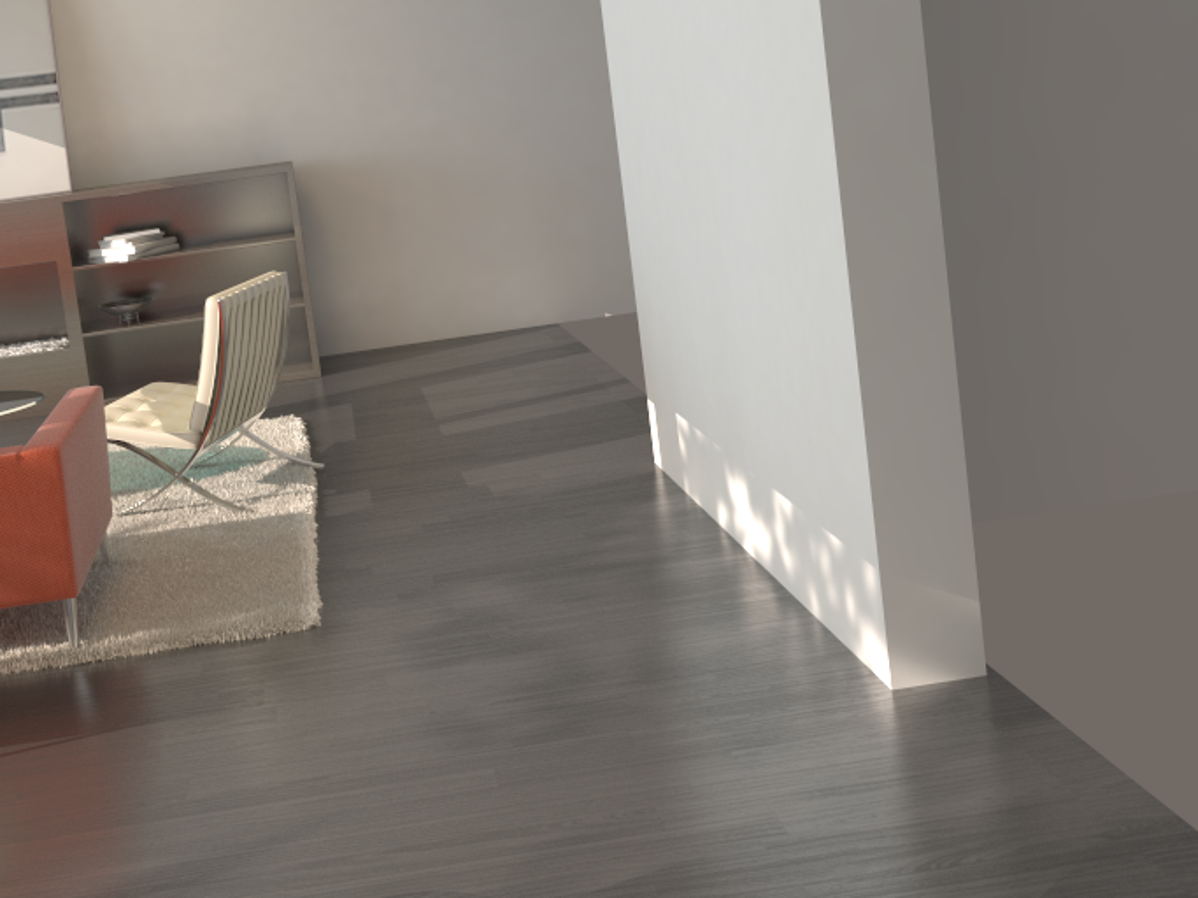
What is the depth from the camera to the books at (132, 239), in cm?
852.3
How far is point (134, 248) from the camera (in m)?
8.507
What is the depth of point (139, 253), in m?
8.510
